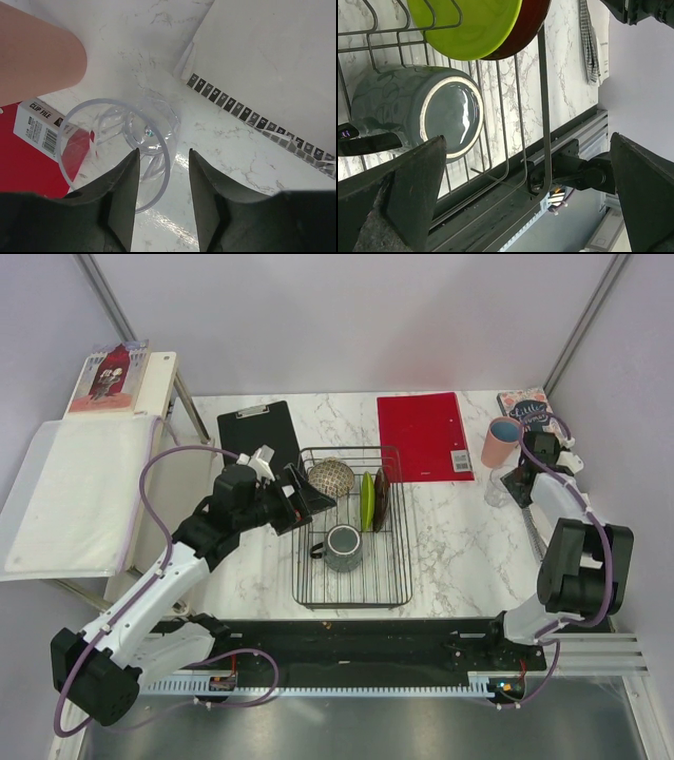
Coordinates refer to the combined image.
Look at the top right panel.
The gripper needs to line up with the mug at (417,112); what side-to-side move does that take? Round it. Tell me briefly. About 0.08 metres to the left, I think.
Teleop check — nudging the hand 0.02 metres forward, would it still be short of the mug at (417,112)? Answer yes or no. yes
